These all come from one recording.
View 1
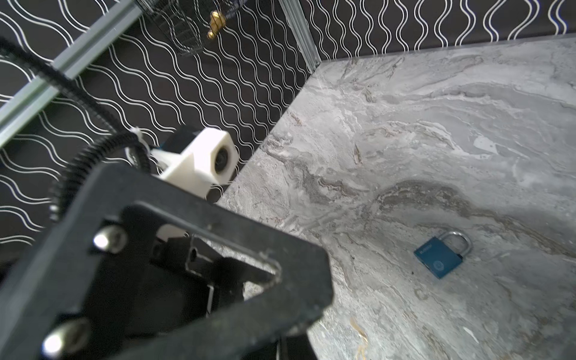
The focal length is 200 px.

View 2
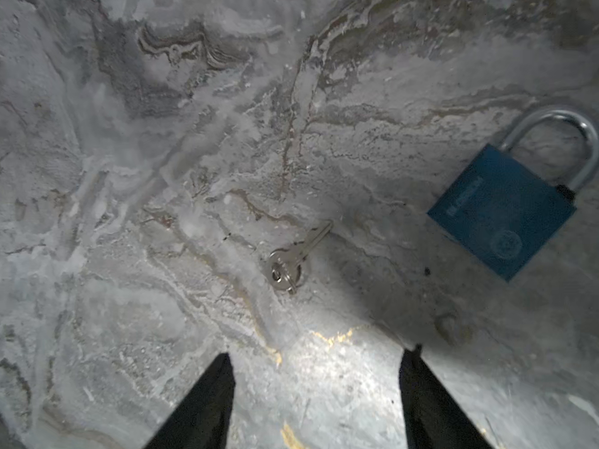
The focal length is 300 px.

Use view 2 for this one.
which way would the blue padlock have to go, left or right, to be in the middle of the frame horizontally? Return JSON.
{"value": "left"}

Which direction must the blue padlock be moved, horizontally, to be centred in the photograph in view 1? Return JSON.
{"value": "left"}

